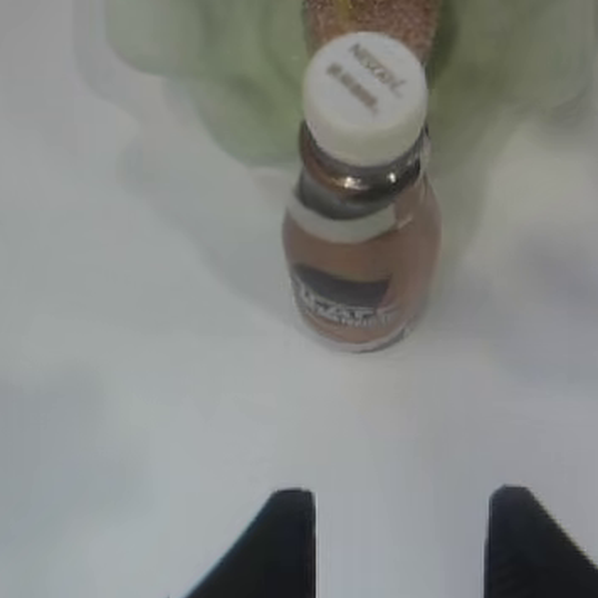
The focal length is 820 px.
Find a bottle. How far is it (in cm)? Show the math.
Position in the image: (363, 215)
Opposite edges: (293, 192), (432, 192)
Apparent span = 432 - 293 = 139 px
Physical span ≈ 4.4 cm
Distance = focal length * physical span / apparent span = 820 * 4.4 / 139 = 26.0 cm
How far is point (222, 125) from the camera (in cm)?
39.3
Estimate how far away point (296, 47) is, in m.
0.405
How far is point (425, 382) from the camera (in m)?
0.360
